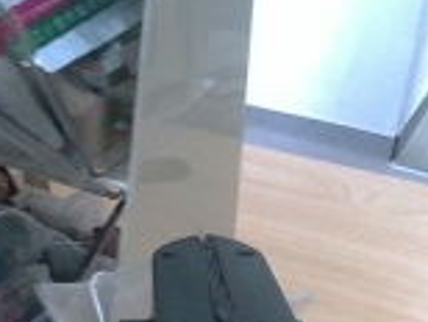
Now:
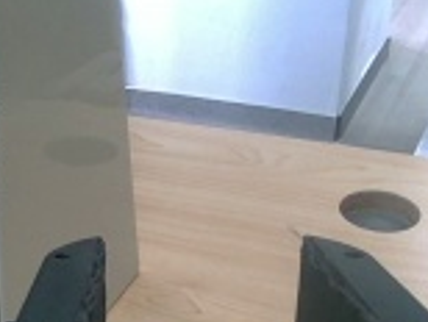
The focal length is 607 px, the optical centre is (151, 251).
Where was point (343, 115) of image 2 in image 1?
[401, 135]
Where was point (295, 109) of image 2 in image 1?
[352, 126]
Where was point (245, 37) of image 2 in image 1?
[308, 49]
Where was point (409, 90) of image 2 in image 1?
out of view
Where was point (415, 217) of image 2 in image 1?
out of view
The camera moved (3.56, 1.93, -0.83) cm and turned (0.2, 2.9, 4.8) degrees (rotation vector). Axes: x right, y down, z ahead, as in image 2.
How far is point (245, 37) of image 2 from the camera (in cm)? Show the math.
Match in image 1: (308, 49)
Lens distortion: small
Without the rotation = (308, 49) rotated by (-0.2, -2.9, -4.8) degrees = (258, 43)
Disparity in x = 258 − 245 = 13 px
Pixels from centre = 258 − 151 = 107 px
Depth = (focal length × move right − pixels from centre × move ahead) / disparity = (607 × 3.56 − 107 × (-0.83)) / 13 = (2160.92 − (-88.81)) / 13 = 2249.73 / 13 = 173.1 cm
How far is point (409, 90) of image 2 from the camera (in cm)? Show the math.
Match in image 1: out of view, so can't triangulate
Estimated depth ≈ 199.7 cm
